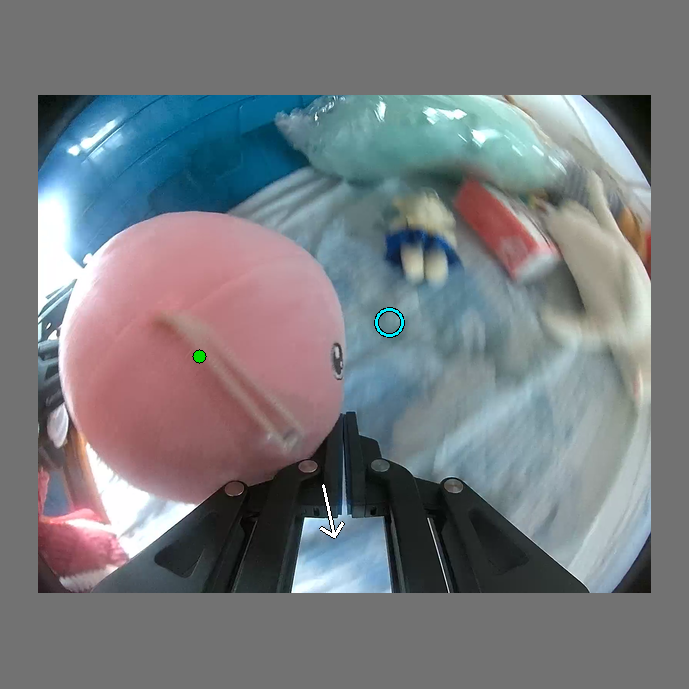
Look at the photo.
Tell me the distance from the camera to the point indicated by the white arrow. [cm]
12.0

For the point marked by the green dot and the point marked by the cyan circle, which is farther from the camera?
point marked by the cyan circle

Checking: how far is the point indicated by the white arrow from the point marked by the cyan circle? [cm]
15.0

